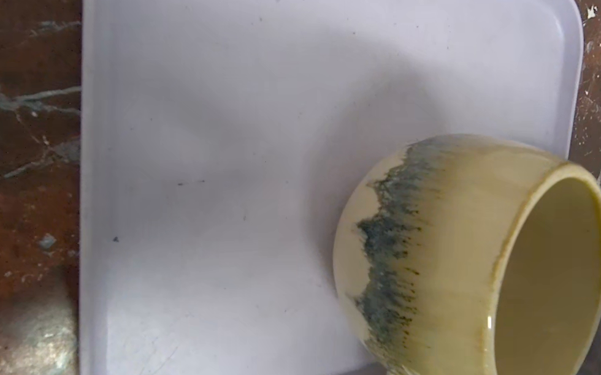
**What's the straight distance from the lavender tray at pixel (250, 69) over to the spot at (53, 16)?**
about 2.7 inches

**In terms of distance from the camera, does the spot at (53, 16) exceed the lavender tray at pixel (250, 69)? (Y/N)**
N

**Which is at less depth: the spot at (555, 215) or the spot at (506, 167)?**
the spot at (506, 167)

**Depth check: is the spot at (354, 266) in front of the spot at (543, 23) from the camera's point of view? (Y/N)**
Y

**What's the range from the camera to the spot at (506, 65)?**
about 10.5 inches

